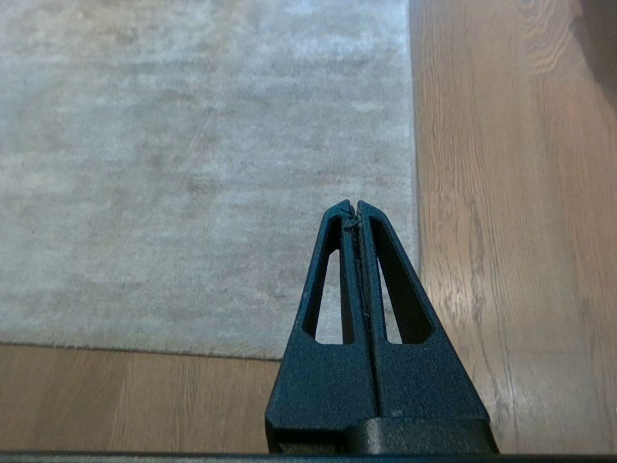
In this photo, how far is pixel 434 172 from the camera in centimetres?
84.7

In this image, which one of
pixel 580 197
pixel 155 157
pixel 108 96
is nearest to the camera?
pixel 580 197

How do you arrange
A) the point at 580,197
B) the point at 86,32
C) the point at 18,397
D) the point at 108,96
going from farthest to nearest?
the point at 86,32
the point at 108,96
the point at 580,197
the point at 18,397

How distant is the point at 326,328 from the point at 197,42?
0.790 meters

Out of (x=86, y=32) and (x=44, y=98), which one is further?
(x=86, y=32)

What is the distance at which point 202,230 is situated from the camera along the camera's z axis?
2.686 feet

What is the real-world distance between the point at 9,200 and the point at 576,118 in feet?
3.999

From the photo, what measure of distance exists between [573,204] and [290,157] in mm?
571

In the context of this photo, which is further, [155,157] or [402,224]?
[155,157]

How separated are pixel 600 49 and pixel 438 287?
742mm

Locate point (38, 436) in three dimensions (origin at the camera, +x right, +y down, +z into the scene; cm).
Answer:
(-44.7, 34.0, 68.7)

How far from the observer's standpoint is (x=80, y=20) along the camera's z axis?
3.646ft

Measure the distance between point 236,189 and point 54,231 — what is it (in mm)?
373

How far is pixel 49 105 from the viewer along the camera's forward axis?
3.234 ft

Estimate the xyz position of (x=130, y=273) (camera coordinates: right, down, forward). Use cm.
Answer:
(-33.6, 8.1, 79.1)

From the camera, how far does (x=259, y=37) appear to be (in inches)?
41.00

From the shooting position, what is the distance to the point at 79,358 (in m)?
0.737

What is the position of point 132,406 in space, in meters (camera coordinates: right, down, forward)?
(-0.295, 0.294, 0.693)

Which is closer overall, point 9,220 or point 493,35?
point 9,220

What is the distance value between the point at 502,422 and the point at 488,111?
2.072 ft

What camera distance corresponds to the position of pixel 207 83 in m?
0.986

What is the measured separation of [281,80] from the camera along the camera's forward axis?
0.976m

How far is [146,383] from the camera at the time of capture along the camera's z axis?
70.7cm
